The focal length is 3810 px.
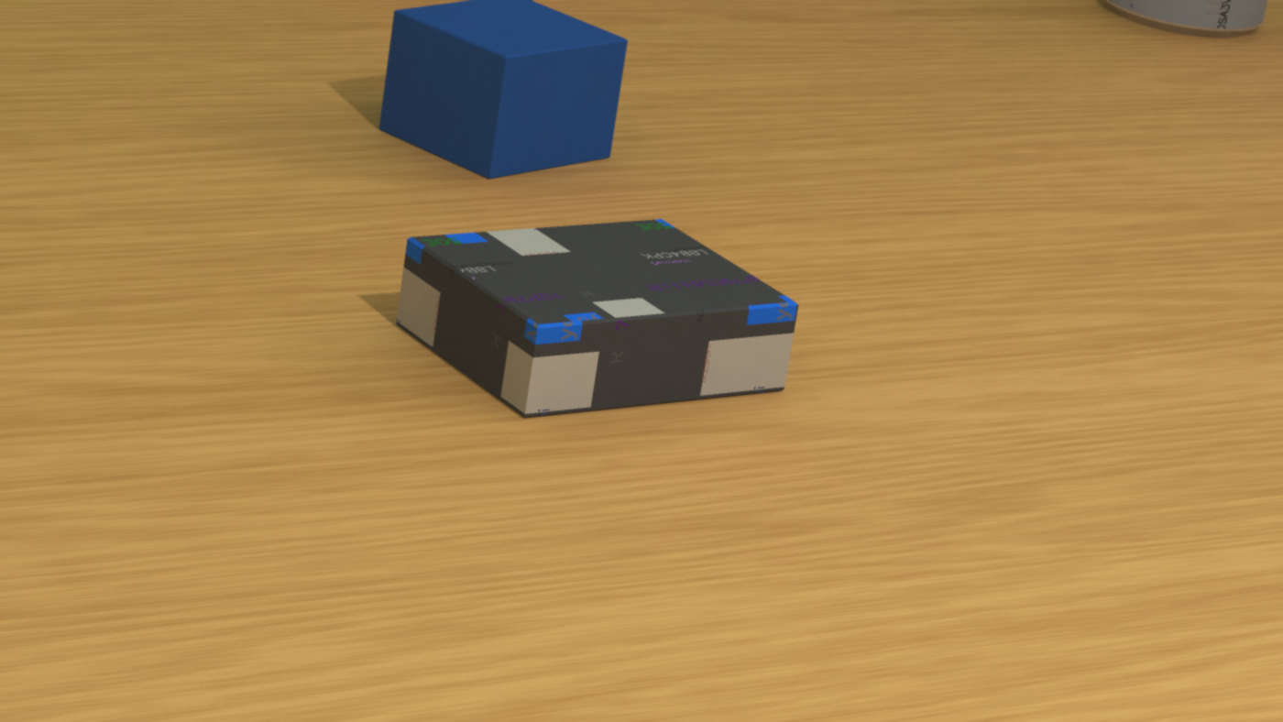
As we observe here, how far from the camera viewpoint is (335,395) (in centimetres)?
100.8

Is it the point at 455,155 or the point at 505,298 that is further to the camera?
the point at 455,155

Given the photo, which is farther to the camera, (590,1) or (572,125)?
(590,1)

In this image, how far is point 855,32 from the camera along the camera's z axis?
1.427 metres

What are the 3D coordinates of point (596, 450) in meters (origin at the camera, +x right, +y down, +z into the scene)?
(-0.012, 0.023, 0.998)

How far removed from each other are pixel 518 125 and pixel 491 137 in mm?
10

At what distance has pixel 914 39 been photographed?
4.692 ft

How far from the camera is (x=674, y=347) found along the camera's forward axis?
1031mm

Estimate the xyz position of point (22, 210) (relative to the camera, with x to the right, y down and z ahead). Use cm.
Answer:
(-18.0, -4.4, 110.7)

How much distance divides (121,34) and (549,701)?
1.625 ft

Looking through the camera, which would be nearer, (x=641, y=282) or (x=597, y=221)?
(x=641, y=282)

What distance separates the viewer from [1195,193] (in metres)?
1.297

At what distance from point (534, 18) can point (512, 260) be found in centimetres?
19.9

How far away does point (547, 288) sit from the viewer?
103.0cm

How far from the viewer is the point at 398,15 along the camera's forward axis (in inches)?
47.75

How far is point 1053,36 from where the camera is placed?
1465 millimetres

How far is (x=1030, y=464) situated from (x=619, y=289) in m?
0.122
